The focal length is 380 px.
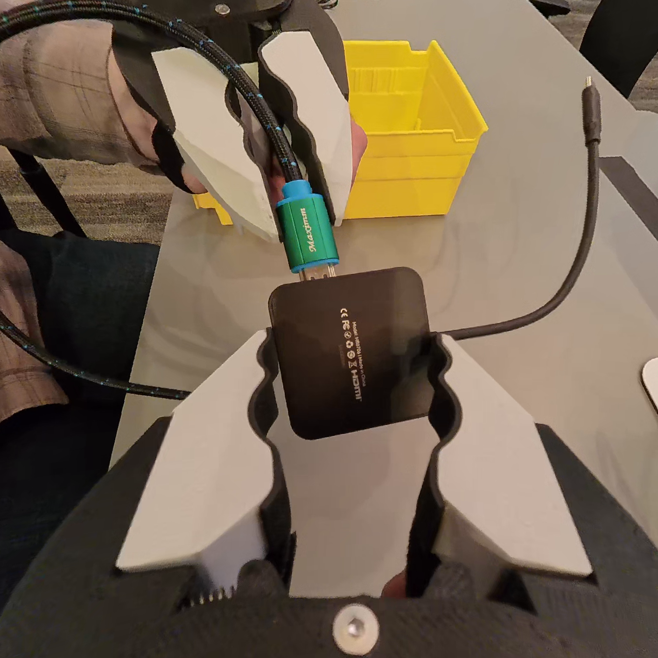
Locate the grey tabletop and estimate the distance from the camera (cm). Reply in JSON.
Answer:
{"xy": [512, 263], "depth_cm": 41.7}

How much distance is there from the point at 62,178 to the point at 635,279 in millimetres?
2029

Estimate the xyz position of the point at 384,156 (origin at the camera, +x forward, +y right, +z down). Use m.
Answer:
(0.390, 0.057, -0.167)

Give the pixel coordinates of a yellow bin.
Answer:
(415,127)

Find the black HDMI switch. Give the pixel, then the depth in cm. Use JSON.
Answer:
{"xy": [350, 350], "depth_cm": 14.6}

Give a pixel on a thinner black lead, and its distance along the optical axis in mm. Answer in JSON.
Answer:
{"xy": [591, 215], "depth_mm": 189}

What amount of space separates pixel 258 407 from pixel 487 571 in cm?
6.3

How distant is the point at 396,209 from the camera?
0.45 m

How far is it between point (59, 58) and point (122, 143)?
0.163ft

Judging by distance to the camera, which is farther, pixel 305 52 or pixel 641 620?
pixel 305 52

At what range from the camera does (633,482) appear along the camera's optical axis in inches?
10.43

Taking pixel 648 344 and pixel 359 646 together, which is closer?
pixel 359 646

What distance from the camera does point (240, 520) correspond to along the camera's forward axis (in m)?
0.07

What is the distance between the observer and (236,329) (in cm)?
36.1

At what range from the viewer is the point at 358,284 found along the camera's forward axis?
148mm

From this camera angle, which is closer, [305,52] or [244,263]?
[305,52]

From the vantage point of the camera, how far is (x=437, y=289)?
0.39 metres

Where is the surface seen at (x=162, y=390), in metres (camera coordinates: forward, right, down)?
(0.195, -0.084, 0.033)

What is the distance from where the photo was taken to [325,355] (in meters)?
0.14

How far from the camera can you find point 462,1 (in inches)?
38.70

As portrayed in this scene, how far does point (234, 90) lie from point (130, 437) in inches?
9.77
